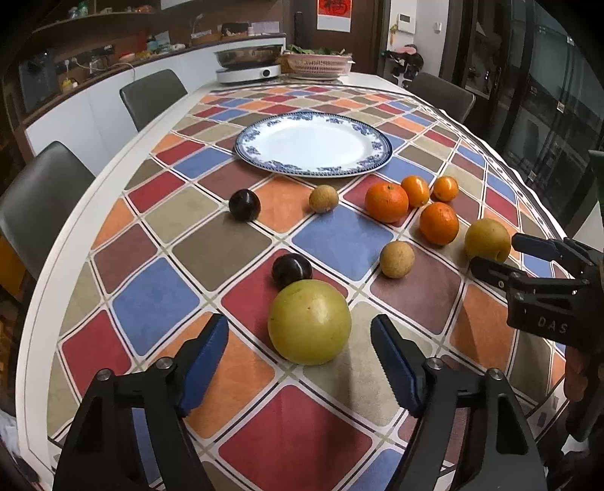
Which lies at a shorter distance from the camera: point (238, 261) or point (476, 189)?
Point (238, 261)
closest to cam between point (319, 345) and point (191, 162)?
Point (319, 345)
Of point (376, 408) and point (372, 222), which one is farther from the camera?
Point (372, 222)
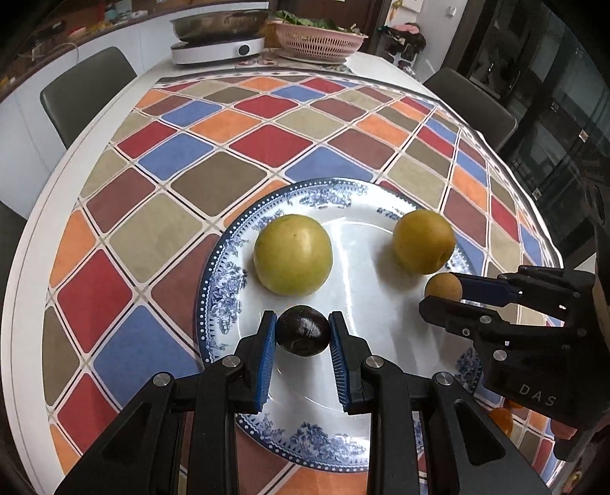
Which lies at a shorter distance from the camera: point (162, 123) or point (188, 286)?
Point (188, 286)
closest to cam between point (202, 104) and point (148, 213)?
Point (148, 213)
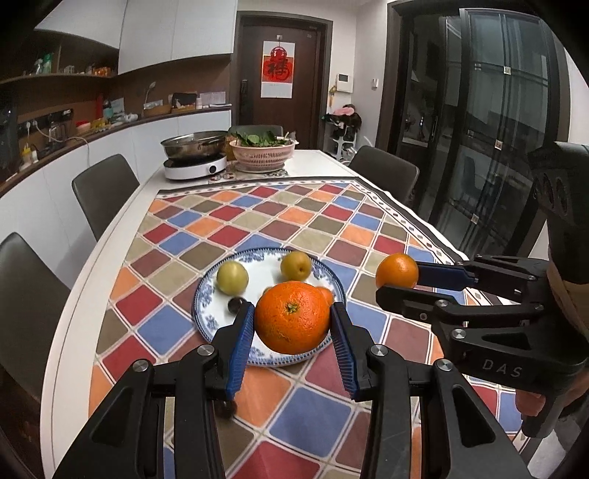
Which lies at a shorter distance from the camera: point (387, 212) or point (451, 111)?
Point (387, 212)
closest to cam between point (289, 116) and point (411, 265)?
Point (411, 265)
